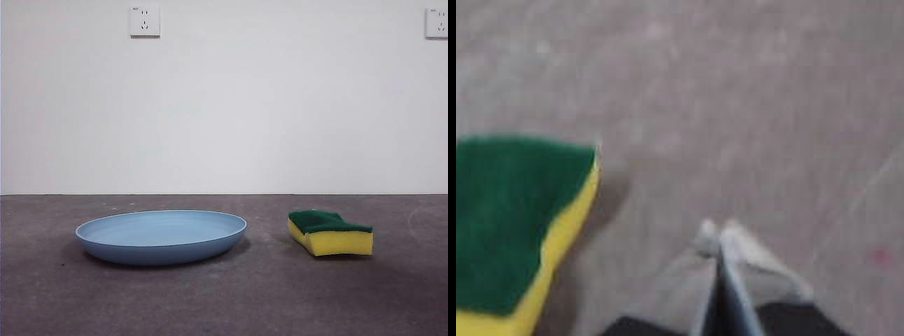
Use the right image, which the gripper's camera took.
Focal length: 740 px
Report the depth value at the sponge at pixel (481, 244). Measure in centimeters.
Roughly 29.6 cm from the viewpoint.

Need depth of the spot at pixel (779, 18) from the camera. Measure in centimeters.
Roughly 49.7 cm from the viewpoint.

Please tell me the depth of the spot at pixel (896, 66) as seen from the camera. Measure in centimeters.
Its depth is about 43.5 cm.

